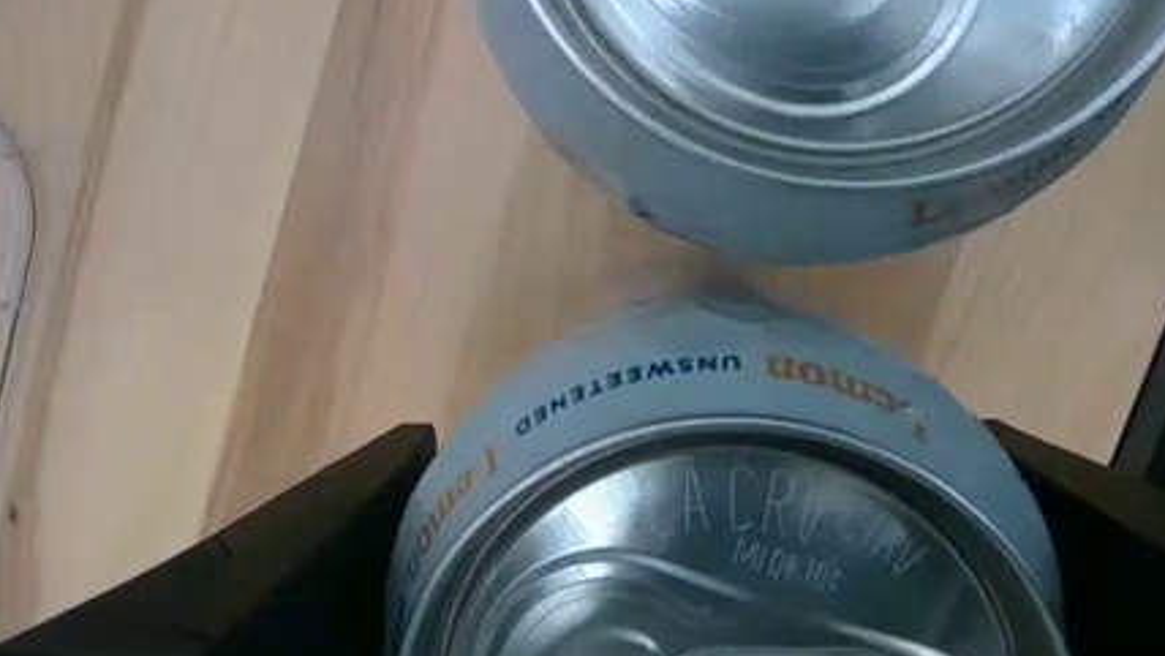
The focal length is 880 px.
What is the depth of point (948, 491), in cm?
7.2
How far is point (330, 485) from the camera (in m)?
0.085
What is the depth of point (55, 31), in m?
0.192
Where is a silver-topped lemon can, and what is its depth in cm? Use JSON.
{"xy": [722, 632], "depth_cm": 7.4}
